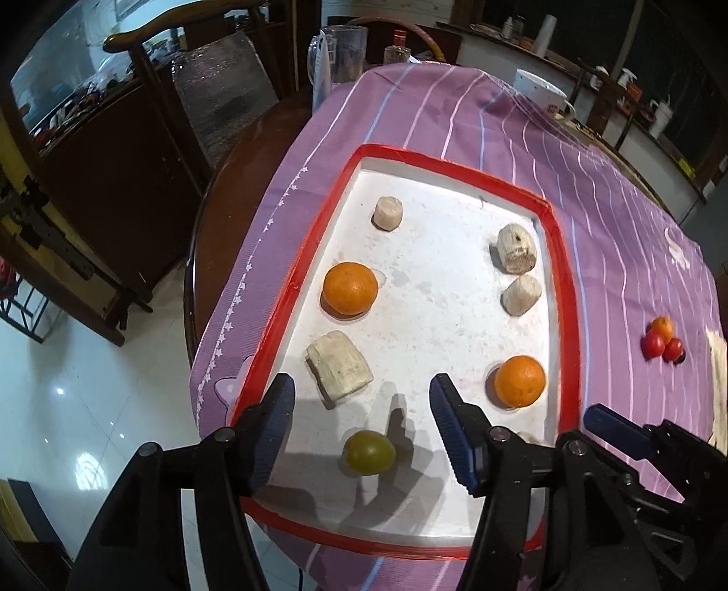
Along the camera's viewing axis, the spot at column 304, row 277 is 18.5cm out.
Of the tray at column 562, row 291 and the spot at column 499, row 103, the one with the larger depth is the spot at column 499, row 103.
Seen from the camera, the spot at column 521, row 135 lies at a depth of 34.1cm.
